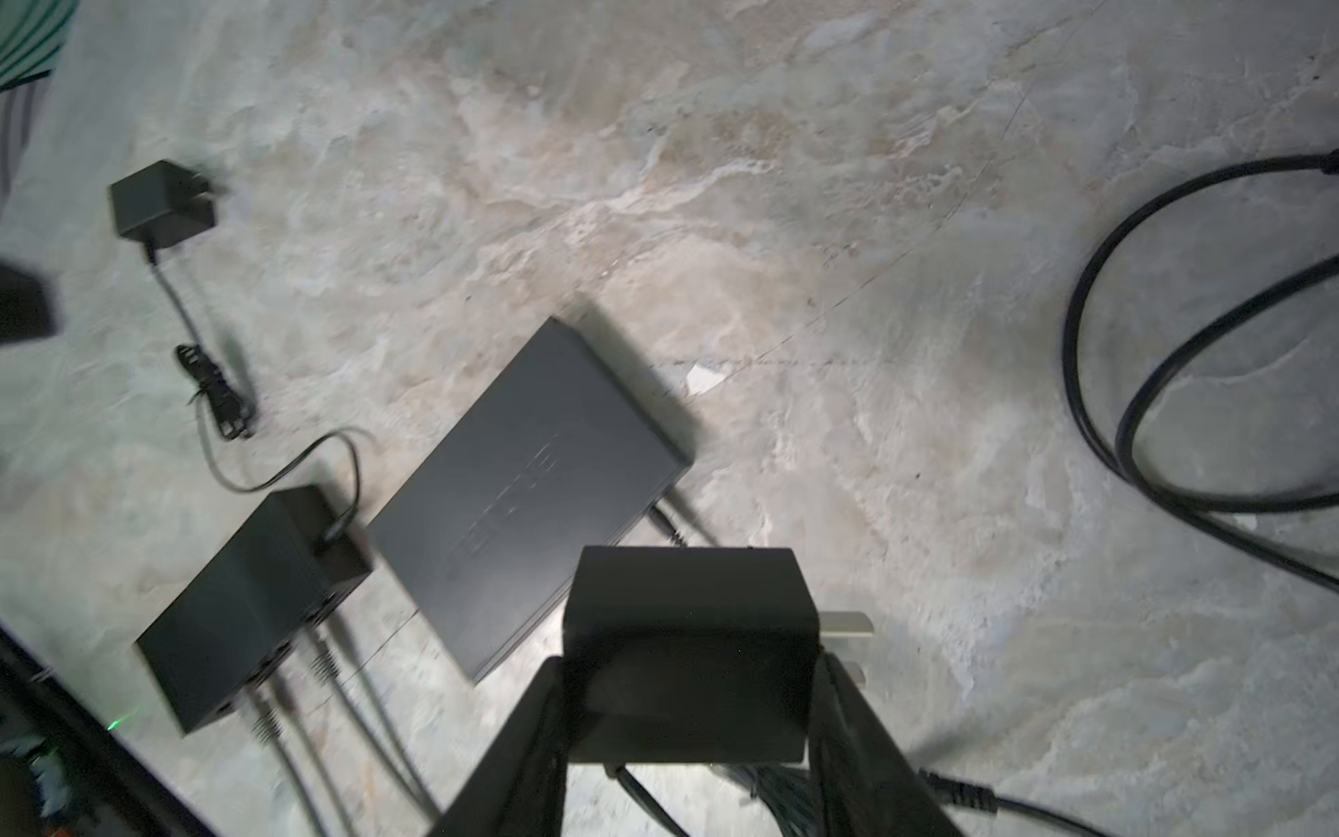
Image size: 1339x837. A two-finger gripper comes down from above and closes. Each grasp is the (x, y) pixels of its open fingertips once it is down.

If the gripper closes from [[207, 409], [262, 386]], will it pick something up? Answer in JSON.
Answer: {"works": true}

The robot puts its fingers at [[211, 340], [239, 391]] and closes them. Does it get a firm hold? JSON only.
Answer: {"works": false, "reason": "finger_hits_object"}

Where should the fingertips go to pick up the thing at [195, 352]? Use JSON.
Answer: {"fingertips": [[222, 334], [241, 452]]}

